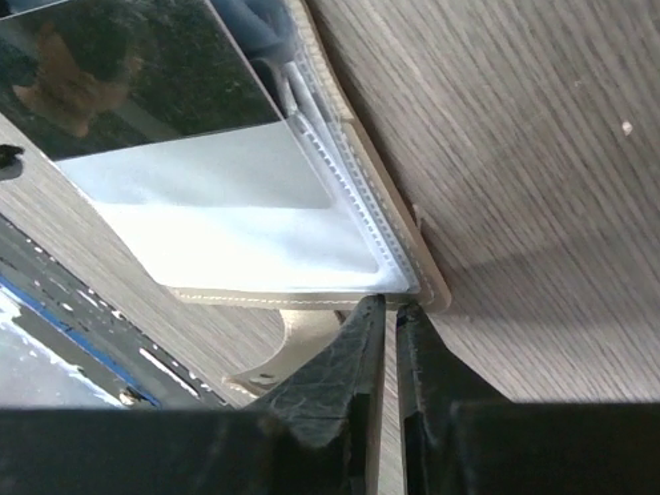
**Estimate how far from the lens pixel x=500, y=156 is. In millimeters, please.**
104 mm

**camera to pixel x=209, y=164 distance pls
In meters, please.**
0.134 m

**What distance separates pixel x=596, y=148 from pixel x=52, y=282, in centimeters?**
24.7 cm

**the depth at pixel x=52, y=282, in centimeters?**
27.2 cm

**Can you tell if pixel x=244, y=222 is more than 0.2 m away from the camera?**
no

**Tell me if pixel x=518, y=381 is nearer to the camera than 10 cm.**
no

